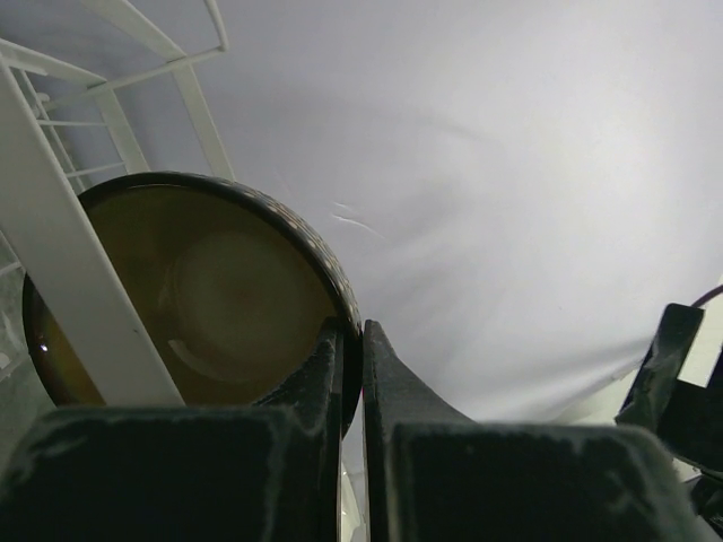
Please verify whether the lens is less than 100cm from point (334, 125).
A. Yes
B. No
A
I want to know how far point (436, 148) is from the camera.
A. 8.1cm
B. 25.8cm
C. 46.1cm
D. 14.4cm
C
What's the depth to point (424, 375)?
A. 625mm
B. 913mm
A
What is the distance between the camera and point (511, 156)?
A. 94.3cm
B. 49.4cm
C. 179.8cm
B
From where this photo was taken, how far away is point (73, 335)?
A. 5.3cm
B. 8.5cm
B
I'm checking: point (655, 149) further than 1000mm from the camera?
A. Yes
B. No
B
